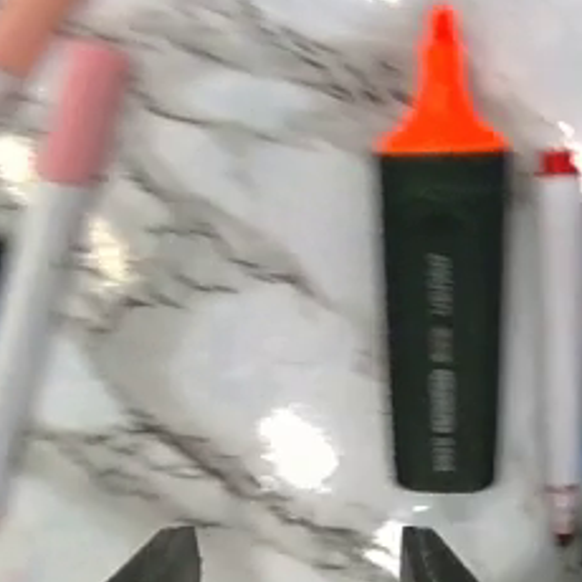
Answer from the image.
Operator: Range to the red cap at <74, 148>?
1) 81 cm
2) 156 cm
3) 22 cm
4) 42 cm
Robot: 3) 22 cm
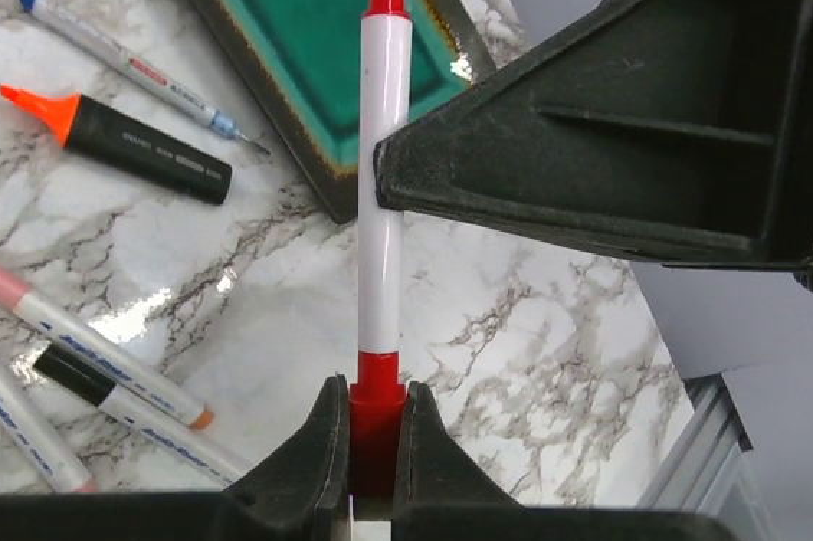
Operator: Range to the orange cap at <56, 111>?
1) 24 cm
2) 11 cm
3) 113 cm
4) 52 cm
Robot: 1) 24 cm
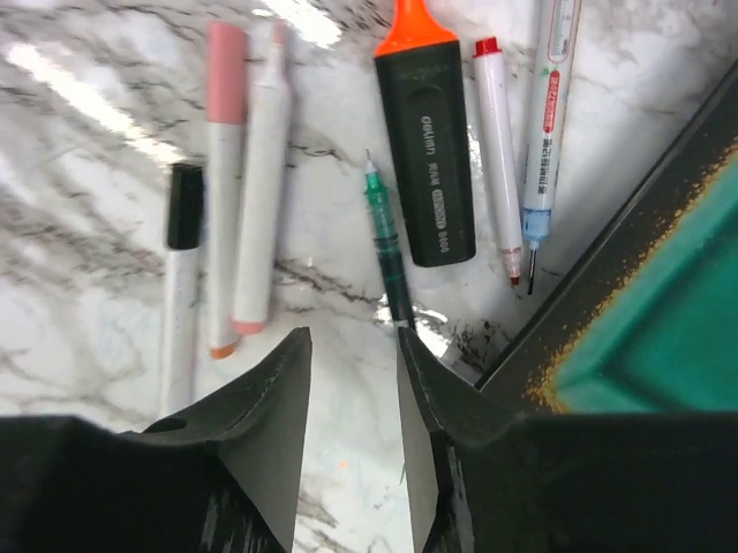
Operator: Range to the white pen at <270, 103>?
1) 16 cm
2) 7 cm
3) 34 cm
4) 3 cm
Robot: 1) 16 cm
